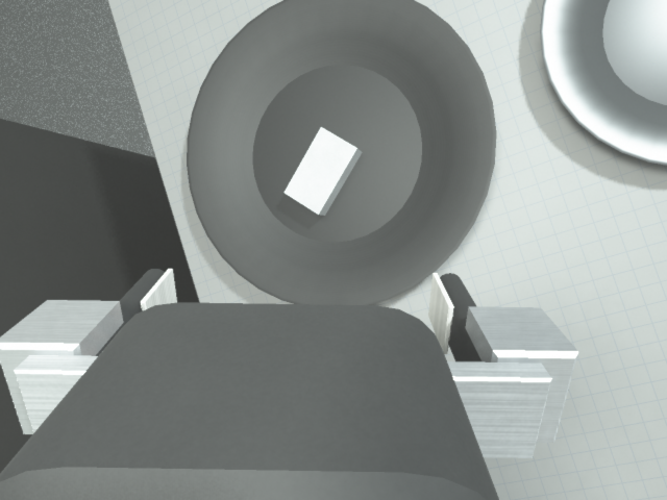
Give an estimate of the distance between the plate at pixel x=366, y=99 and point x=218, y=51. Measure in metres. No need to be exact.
0.16 metres.
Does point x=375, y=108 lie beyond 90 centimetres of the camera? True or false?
False.
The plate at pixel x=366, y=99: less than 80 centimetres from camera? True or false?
True.
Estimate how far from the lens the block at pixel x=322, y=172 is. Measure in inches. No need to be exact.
15 inches.
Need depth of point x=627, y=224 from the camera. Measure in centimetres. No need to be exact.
33 centimetres.
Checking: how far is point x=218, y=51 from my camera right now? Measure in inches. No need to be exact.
17 inches.
